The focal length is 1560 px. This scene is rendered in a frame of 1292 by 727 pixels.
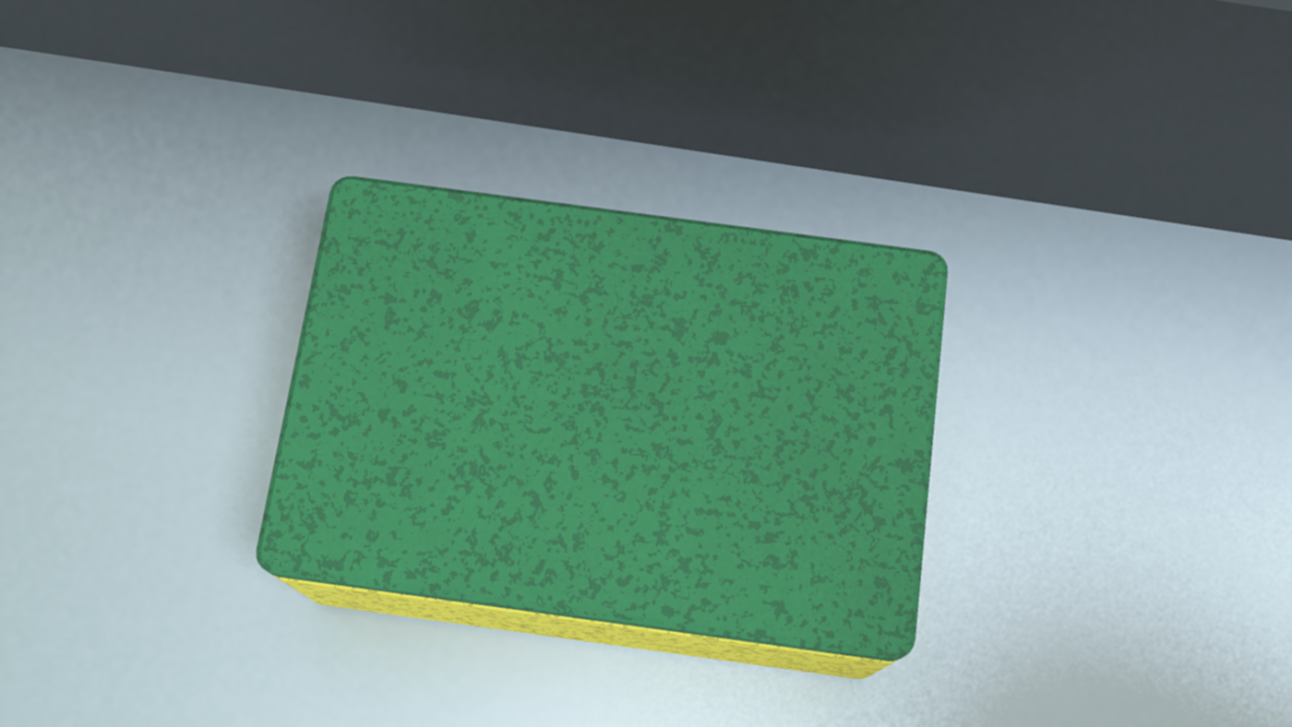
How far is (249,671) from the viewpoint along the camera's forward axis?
258mm

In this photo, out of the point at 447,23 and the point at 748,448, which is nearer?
the point at 748,448

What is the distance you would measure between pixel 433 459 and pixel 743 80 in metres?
0.08

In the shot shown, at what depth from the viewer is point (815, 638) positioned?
22.1cm

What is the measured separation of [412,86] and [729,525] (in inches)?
4.07

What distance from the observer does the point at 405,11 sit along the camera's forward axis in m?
0.25

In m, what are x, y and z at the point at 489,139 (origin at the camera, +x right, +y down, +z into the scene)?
(-0.028, -0.041, 0.284)

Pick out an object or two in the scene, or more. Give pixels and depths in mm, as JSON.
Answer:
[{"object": "sponge", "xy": [611, 428], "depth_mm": 229}]

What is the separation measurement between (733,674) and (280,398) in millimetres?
91

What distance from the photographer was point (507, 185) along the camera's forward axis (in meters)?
0.28

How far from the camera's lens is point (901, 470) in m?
0.23

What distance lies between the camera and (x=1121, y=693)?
258 mm

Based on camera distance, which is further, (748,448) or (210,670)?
(210,670)

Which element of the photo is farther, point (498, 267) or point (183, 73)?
point (183, 73)

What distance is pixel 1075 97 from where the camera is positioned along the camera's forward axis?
241 millimetres

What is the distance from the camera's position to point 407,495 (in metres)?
0.23

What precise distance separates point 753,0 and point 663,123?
49 mm

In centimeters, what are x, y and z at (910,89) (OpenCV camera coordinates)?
(4.2, -4.3, 24.7)
